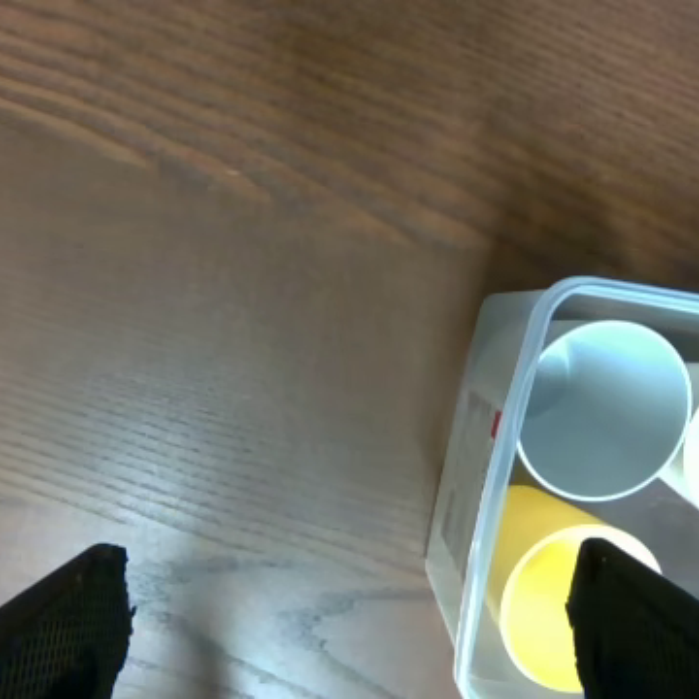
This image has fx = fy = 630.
the yellow cup located at [546, 527] approach depth from the jaw tips:
5.6 inches.
lateral correction for the yellow cup located at [546, 527]:
Right.
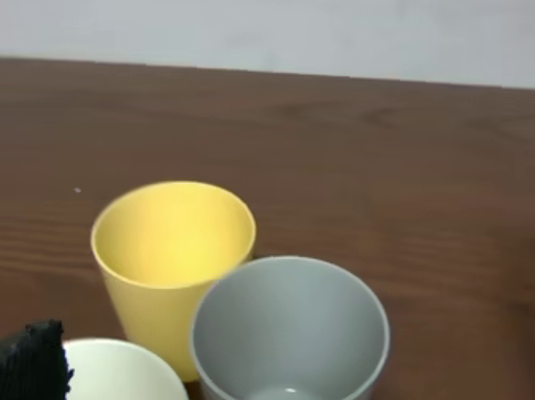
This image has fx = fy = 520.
the yellow cup located at [173, 235] approach depth from the jaw tips:
6.5 inches.
lateral correction for the white cup located at [127, 399]:
Left.
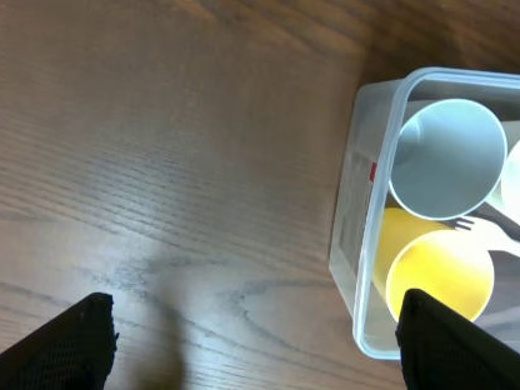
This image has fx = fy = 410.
the yellow cup located at [433, 259] approach depth from the jaw tips:
5.8 inches.
lateral correction for the white fork located at [499, 243]:
Right.
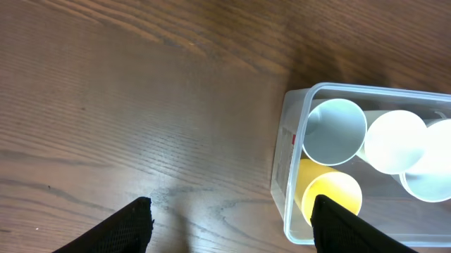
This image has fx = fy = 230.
the yellow cup located at [321, 180] approach depth from the jaw tips:
5.6 inches.
lateral correction for the yellow cup located at [321, 180]:
Right.
